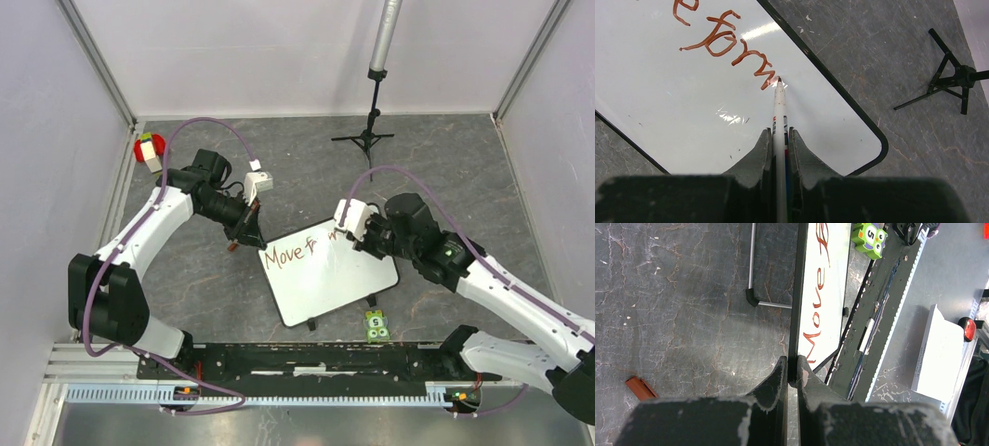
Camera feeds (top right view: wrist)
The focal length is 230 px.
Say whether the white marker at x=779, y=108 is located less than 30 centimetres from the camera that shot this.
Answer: yep
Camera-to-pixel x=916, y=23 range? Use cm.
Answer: around 44.4 centimetres
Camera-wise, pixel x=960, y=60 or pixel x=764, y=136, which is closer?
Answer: pixel x=764, y=136
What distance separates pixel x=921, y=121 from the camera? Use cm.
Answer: around 43.7 centimetres
